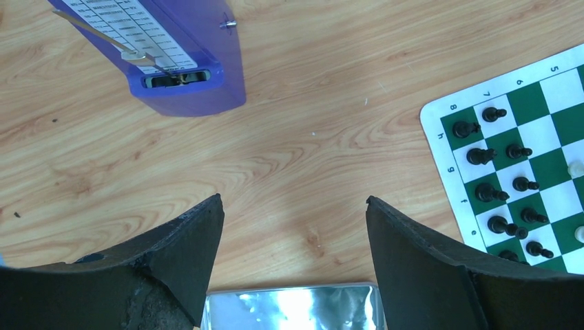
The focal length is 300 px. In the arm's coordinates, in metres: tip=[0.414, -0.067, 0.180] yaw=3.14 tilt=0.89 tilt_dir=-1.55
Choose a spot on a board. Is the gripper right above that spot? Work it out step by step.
Board: at (538, 92)
Spot straight below the gripper: (299, 184)
Offset right in the picture ≈ 0.250 m
Offset up in the picture ≈ 0.099 m
Picture right, in the arm's axes = (cos(yaw), sin(yaw)) = (cos(3.14), sin(3.14)) = (-1.000, 0.002)
Picture up, in the arm's axes = (-sin(yaw), cos(yaw)) = (-0.002, -1.000)
Move = offset right * picture right + offset up * picture up = 0.250 * (-1.000, 0.002) + 0.099 * (-0.002, -1.000) = (-0.250, -0.099) m
New position = tip + move = (0.414, -0.067) + (-0.250, -0.099) = (0.164, -0.166) m
Distance to move = sqrt((-0.250)^2 + (-0.099)^2) = 0.269 m
Lined up (within 0.02 m)? 0.269 >= 0.02, so no
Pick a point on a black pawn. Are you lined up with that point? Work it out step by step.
Black pawn: at (493, 113)
Spot straight below the gripper: (299, 184)
Offset right in the picture ≈ 0.198 m
Offset up in the picture ≈ 0.074 m
Picture right, in the arm's axes = (cos(yaw), sin(yaw)) = (cos(3.14), sin(3.14)) = (-1.000, 0.002)
Picture up, in the arm's axes = (-sin(yaw), cos(yaw)) = (-0.002, -1.000)
Move = offset right * picture right + offset up * picture up = 0.198 * (-1.000, 0.002) + 0.074 * (-0.002, -1.000) = (-0.198, -0.074) m
New position = tip + move = (0.414, -0.067) + (-0.198, -0.074) = (0.216, -0.141) m
Distance to move = sqrt((-0.198)^2 + (-0.074)^2) = 0.211 m
Lined up (within 0.02 m)? 0.211 >= 0.02, so no
